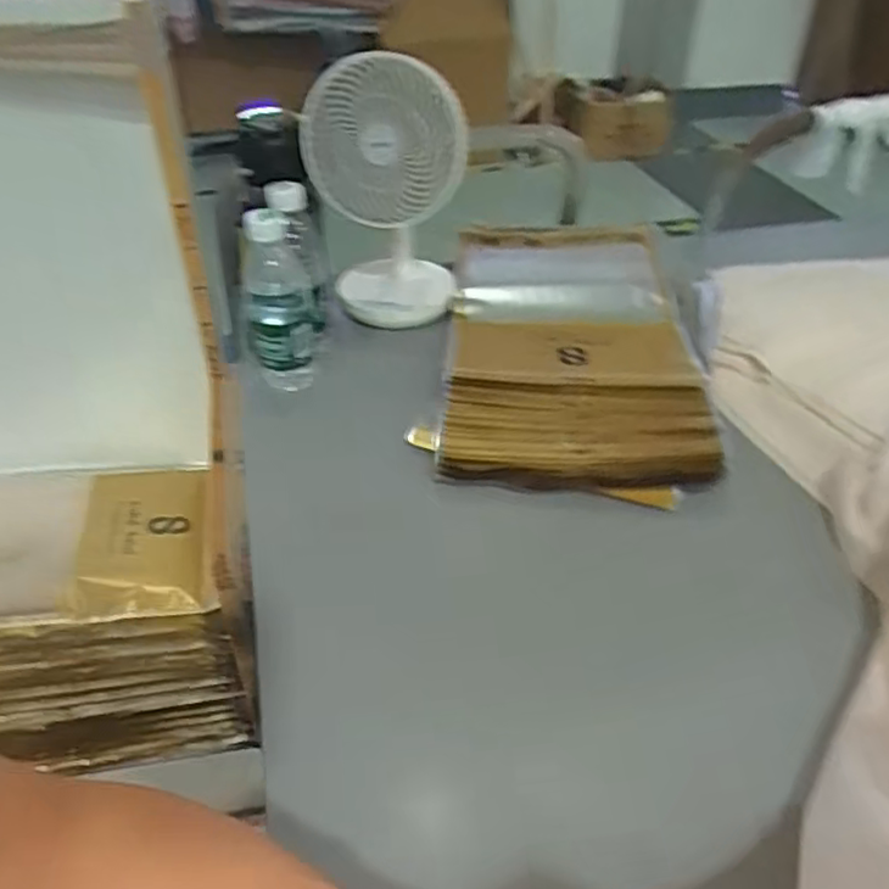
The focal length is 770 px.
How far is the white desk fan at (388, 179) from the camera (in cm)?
81.7
